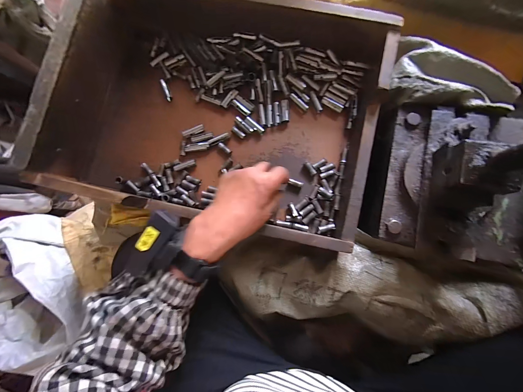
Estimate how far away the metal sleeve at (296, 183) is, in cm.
38.1
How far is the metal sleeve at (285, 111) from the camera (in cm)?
39.4
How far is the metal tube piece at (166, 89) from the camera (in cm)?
40.4
